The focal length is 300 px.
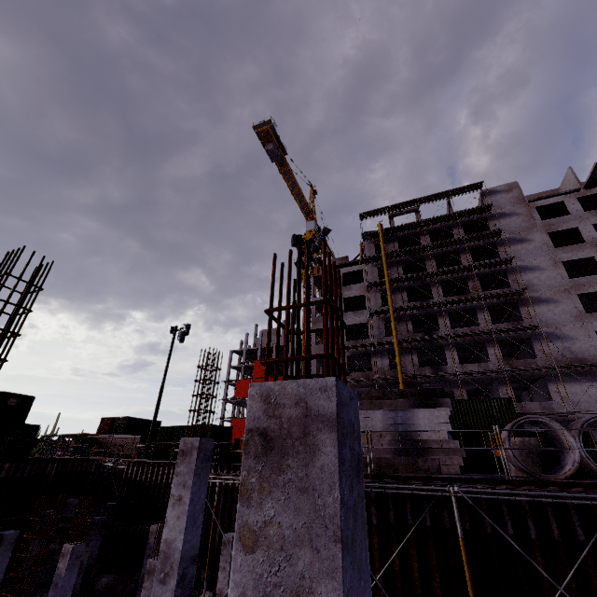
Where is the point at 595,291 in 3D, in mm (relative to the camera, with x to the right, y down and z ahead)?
(29626, -698, 29766)

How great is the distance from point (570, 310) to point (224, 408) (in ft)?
204

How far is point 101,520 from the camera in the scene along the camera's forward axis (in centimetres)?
1906

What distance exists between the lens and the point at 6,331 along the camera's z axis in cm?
437

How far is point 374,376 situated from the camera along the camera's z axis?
34219 millimetres

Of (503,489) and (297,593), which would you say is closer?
(297,593)

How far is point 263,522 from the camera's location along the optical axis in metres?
1.60

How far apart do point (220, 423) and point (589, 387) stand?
61.3m

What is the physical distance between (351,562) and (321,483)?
39 centimetres

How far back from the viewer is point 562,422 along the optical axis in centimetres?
2633

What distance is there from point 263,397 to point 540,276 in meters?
40.3

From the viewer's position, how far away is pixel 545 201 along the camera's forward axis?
35.8 m

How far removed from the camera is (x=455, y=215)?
126 ft

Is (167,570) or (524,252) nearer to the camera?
(167,570)

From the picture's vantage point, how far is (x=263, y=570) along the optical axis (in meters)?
1.50

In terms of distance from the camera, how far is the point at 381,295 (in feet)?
133

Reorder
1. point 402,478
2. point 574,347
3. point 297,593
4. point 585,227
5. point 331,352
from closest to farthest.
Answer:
point 297,593, point 331,352, point 402,478, point 574,347, point 585,227

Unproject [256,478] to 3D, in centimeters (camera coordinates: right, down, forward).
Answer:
(-24, 104, 172)

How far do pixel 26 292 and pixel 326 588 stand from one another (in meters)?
5.70

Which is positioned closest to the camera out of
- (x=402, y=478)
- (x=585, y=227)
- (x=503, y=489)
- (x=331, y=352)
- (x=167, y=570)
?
(x=331, y=352)

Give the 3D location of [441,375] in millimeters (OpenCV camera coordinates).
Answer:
(14818, 7964, 30891)

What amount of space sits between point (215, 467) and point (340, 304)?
2169 centimetres

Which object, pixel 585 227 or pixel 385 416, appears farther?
pixel 585 227
